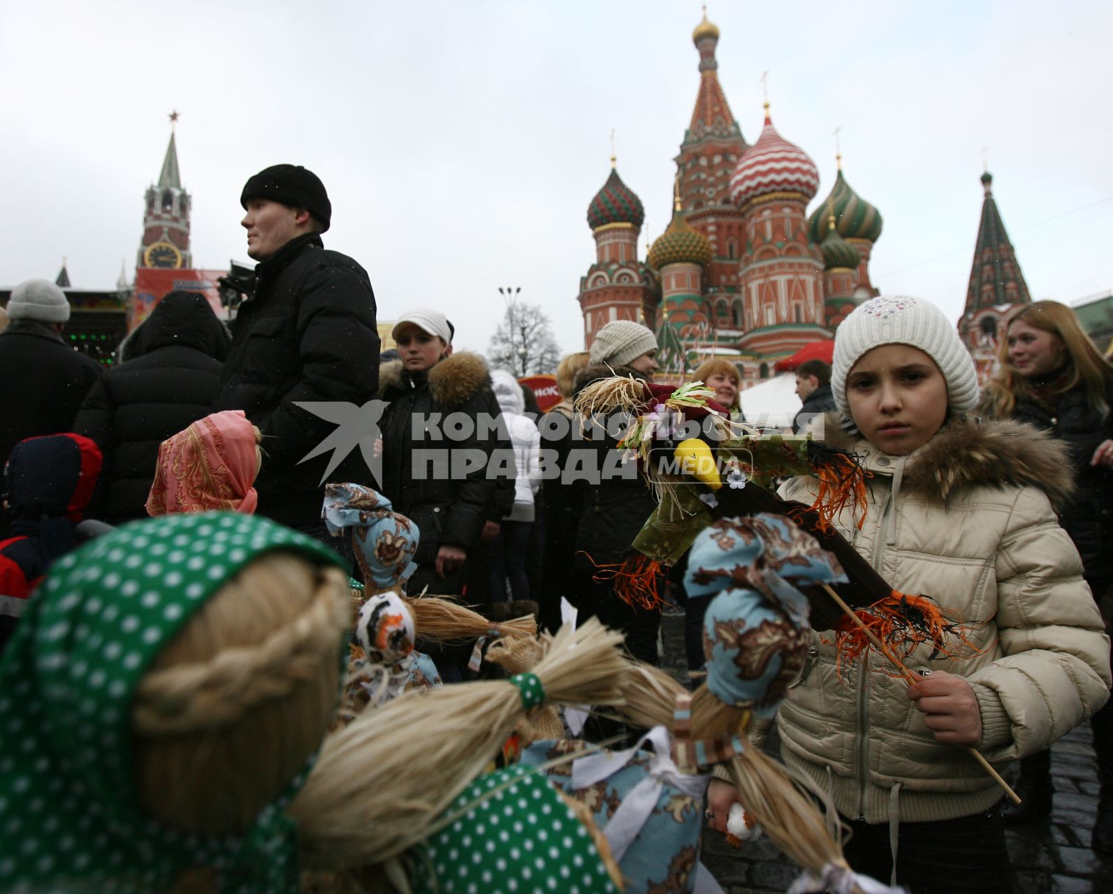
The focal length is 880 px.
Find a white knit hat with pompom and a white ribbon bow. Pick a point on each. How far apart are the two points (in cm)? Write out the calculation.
White knit hat with pompom: pixel (905, 332), depth ≈ 137.0 cm
White ribbon bow: pixel (641, 790), depth ≈ 91.0 cm
Difference in the image plane ≈ 70.6 cm
Depth difference = 137.0 − 91.0 = 46.0 cm
Total distance = √(difference in the image plane² + depth difference²) = √(70.6² + 46.0²) = 84.3 cm
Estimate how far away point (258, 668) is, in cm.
64.5
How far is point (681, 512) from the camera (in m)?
1.132
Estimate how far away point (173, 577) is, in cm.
64.8
